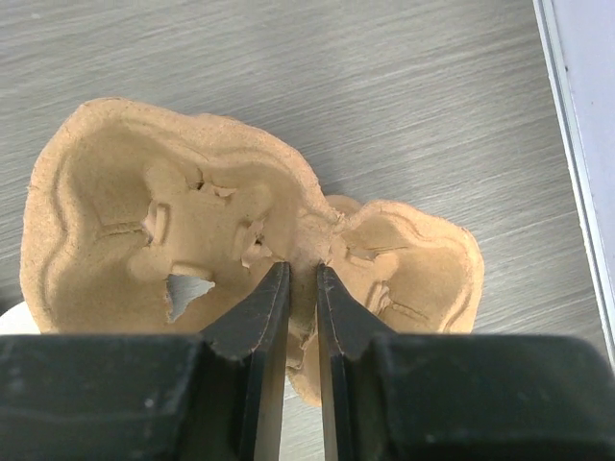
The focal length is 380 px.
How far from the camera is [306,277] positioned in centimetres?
14.6

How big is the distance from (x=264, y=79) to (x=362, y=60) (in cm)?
9.2

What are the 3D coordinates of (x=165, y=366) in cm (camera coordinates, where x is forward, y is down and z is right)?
(3.3, 1.2, -1.3)

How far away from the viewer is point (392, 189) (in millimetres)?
354

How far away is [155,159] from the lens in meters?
0.142

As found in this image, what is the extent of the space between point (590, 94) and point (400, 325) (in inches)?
13.27

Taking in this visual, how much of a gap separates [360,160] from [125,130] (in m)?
0.250

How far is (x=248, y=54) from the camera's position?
1.099ft

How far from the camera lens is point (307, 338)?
15.2 cm

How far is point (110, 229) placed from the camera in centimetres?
14.6

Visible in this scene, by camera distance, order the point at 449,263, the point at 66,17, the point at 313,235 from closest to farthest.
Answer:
the point at 313,235
the point at 449,263
the point at 66,17

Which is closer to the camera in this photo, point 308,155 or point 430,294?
point 430,294

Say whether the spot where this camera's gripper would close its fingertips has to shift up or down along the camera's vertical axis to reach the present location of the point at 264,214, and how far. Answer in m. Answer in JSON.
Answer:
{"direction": "up", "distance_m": 0.024}

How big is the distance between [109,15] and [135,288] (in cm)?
28.8

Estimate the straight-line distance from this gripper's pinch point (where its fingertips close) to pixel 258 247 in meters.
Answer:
0.028

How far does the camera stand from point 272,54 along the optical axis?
33.7cm

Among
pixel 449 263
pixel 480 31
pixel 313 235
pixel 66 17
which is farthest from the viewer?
pixel 480 31

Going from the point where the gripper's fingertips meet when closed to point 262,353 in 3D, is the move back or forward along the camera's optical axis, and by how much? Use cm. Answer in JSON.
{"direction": "back", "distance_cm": 8.1}

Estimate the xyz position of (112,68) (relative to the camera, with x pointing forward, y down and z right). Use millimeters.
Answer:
(328, -142, -173)

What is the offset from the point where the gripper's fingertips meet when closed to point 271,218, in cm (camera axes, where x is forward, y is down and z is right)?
(0.8, -2.3, -1.3)

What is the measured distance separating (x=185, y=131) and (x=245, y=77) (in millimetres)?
232

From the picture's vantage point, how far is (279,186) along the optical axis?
0.145 meters

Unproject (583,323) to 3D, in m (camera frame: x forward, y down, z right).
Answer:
(0.381, 0.095, 0.282)

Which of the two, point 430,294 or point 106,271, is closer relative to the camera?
point 106,271

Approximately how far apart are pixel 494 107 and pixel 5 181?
451 mm

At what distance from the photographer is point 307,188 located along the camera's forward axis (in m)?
0.135

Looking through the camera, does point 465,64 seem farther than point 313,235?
Yes
